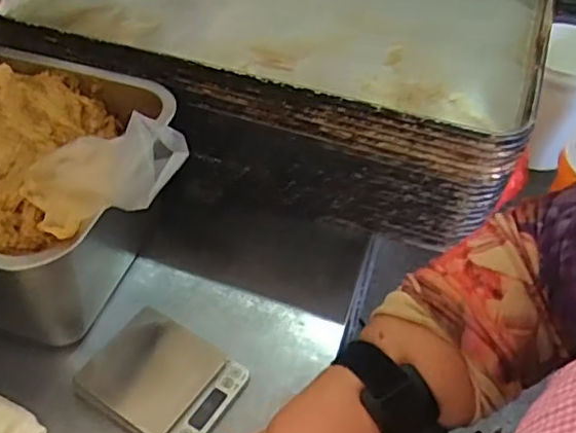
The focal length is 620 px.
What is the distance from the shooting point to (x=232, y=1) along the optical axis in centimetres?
81.6

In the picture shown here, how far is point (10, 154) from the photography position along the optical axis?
56.8 centimetres

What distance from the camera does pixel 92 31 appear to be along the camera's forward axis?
0.72 metres

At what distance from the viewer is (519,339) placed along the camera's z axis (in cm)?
35.0

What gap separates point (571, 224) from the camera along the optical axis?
1.124ft

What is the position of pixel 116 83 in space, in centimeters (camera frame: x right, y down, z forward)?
(-17.6, -13.5, 62.7)

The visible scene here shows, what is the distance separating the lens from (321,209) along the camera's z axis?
0.69 m

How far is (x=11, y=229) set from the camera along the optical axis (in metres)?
0.49

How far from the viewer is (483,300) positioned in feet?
1.15

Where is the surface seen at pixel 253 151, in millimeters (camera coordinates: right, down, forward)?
(-39, -70, 674)

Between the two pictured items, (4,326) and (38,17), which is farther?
(38,17)

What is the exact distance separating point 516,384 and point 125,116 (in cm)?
45.9

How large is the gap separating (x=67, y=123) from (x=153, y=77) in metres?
0.10

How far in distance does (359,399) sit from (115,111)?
1.422 feet

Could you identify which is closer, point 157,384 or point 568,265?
point 568,265

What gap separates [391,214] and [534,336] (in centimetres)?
32.0

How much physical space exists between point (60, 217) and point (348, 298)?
0.30m

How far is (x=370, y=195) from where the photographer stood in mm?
657

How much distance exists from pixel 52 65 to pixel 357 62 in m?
0.32

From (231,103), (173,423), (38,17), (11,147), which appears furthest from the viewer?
(38,17)

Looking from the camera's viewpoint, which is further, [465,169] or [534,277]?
[465,169]

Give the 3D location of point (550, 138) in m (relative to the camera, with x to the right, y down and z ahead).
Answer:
(0.825, -0.245, 2.052)

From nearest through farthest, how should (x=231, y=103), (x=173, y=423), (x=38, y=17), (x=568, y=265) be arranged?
(x=568, y=265) < (x=173, y=423) < (x=231, y=103) < (x=38, y=17)
